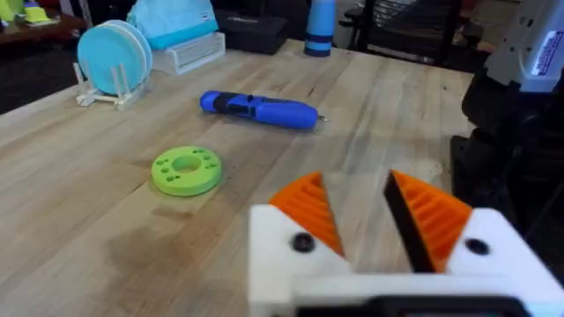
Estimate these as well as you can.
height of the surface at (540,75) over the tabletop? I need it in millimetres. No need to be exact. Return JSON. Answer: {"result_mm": 173}
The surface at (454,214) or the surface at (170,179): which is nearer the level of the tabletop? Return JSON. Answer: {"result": "surface at (170,179)"}
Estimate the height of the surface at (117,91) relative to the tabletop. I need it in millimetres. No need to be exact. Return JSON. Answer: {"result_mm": 23}
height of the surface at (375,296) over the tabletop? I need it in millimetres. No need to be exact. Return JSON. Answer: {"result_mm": 221}
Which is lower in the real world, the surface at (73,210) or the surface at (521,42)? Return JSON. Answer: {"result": "surface at (73,210)"}
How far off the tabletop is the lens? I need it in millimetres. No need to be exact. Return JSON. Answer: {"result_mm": 286}
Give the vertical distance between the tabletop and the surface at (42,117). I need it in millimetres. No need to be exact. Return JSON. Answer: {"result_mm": 0}
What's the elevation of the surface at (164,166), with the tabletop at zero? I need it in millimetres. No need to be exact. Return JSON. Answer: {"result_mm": 20}
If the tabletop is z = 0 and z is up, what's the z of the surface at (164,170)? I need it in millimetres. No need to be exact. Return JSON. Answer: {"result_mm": 18}
